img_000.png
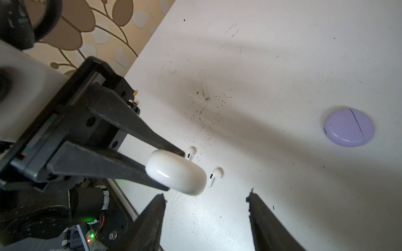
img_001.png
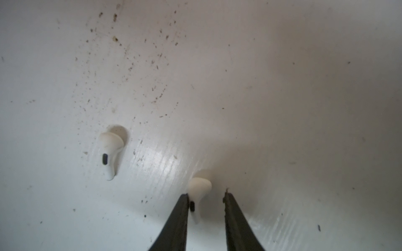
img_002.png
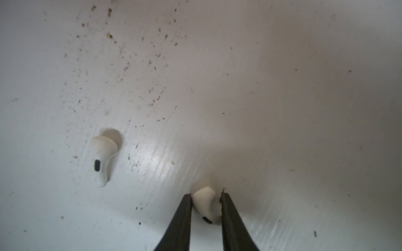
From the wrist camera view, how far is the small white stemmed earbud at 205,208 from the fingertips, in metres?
0.005 meters
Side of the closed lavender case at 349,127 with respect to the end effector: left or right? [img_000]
right
